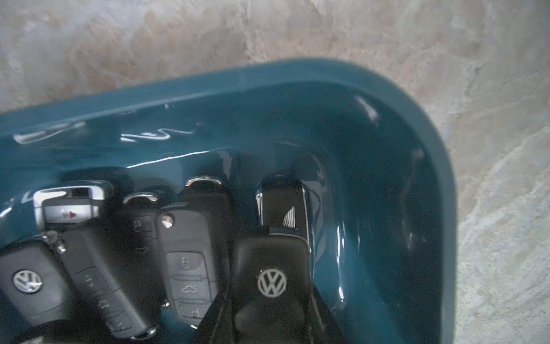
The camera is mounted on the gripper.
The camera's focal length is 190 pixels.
> the depth at the spot at x=136, y=77?
A) 1.2 inches
B) 2.3 inches
C) 0.6 inches
D) 4.6 inches
D) 4.6 inches
> Does the spot at x=159, y=65 fall at a range of less than 11 inches from the camera?
A) Yes
B) No
A) Yes
> What's the camera depth reading for the spot at x=490, y=23?
A) 8.5 inches
B) 4.5 inches
B) 4.5 inches
> Let me know the depth of the spot at x=66, y=275.
A) 4.0 inches
B) 1.9 inches
A) 4.0 inches
> Kindly provide the distance between the spot at x=490, y=23 and the spot at x=227, y=63.
A) 12.8 inches
B) 3.0 inches
C) 6.2 inches
C) 6.2 inches
> How far does the camera sit from the spot at x=227, y=63?
A) 2.9 inches
B) 1.9 inches
C) 1.2 inches
D) 4.5 inches
D) 4.5 inches
> If I'm looking through this camera, how far away is the spot at x=237, y=187?
A) 1.6 inches
B) 4.9 inches
C) 0.9 inches
D) 2.8 inches
B) 4.9 inches
> Taking depth into account, what's the distance between the spot at x=66, y=275 and the spot at x=237, y=187?
A) 7.5 inches
B) 3.9 inches
B) 3.9 inches
